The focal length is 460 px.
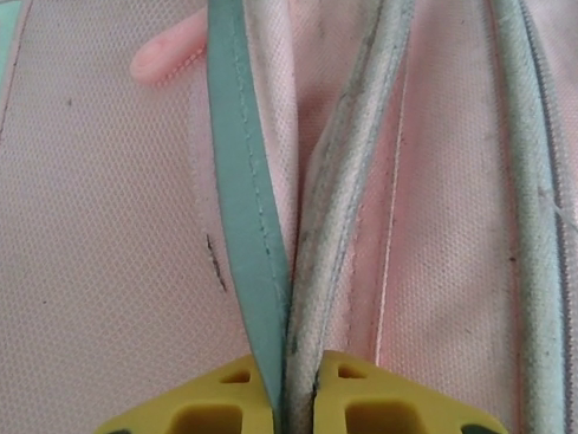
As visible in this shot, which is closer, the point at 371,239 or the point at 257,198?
the point at 257,198

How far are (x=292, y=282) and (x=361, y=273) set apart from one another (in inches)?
1.36

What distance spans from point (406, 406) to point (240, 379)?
0.028 metres

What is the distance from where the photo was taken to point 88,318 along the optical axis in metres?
0.123

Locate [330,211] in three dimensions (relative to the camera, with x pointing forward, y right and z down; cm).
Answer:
(8.9, 0.8, -0.1)

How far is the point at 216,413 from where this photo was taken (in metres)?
0.072

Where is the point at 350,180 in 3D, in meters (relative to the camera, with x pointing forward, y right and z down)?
(0.092, 0.012, -0.007)

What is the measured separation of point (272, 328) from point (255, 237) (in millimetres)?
16

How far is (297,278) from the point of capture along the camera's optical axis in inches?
3.36

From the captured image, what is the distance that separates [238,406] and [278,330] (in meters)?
0.014

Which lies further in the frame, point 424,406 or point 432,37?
point 432,37

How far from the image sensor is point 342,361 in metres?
0.085

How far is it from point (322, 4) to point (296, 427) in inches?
3.80

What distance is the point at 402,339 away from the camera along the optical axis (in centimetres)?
11.1

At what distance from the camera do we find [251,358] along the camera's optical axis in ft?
0.282

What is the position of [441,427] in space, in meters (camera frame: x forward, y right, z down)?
(0.063, 0.021, 0.029)

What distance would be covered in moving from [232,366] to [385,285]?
4.7cm

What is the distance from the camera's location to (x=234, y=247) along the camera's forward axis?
82mm

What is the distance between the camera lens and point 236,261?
0.081 metres

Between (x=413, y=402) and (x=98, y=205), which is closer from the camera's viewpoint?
(x=413, y=402)

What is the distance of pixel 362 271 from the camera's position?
0.116 metres
